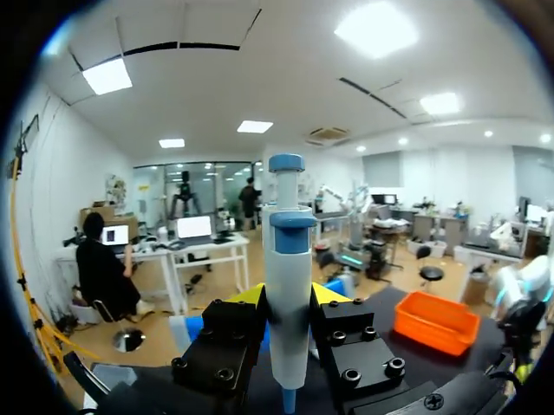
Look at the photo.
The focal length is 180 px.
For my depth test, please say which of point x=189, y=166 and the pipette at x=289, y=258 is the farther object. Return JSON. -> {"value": "point x=189, y=166"}
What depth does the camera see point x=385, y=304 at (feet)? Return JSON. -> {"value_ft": 1.8}
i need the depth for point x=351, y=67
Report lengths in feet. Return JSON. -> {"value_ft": 5.0}
